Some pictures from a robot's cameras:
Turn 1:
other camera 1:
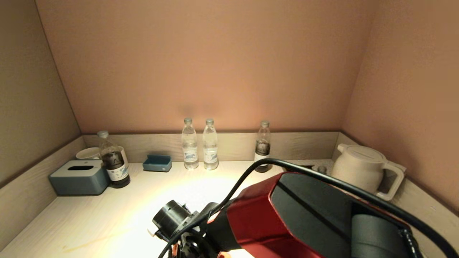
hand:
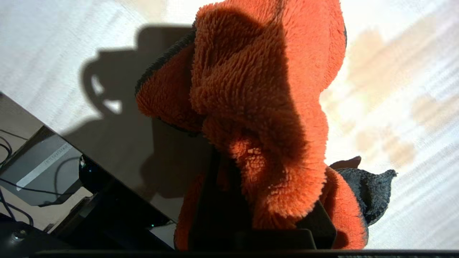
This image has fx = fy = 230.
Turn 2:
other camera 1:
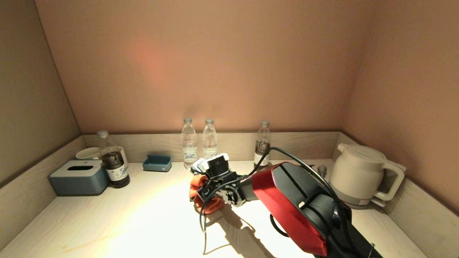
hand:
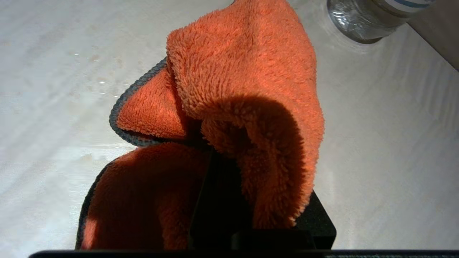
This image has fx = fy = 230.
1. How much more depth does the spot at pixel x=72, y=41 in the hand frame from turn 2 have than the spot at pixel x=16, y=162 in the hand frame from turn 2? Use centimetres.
2.5 cm
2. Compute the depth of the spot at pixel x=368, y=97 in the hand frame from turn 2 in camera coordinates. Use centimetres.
19.1 cm
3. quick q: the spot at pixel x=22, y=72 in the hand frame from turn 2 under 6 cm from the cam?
nope
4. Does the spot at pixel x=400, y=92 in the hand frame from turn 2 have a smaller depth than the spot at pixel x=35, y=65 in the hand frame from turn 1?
nope
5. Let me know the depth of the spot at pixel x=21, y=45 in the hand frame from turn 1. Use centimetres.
10.6 cm
